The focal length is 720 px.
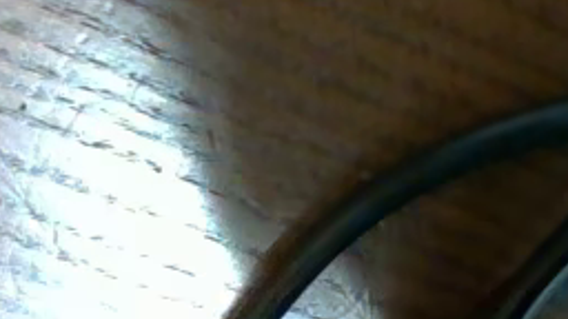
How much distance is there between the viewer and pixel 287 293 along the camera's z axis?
0.088 m

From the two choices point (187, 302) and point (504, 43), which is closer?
point (504, 43)

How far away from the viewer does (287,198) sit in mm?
83

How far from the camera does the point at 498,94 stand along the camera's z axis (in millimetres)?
74

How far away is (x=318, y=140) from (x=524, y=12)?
0.026m

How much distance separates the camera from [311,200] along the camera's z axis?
8.3cm

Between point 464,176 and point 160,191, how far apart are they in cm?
3.4

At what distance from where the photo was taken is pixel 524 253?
0.269ft

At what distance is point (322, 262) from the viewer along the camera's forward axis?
0.279 feet

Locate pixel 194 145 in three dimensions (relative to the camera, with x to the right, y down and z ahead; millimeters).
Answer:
(-9, -2, 82)

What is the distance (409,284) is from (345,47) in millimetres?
30

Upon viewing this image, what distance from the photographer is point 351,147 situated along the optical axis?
7.9 centimetres

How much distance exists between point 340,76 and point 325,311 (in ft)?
0.101

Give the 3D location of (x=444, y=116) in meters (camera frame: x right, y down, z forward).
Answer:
(0.017, -0.005, 0.076)

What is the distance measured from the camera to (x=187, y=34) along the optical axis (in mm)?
76

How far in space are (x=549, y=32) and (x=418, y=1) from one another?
1.4cm

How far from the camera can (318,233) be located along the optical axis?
8.4 cm

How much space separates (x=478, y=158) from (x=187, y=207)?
0.108 ft

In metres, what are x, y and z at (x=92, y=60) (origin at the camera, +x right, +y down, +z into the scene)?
(-0.018, -0.010, 0.079)
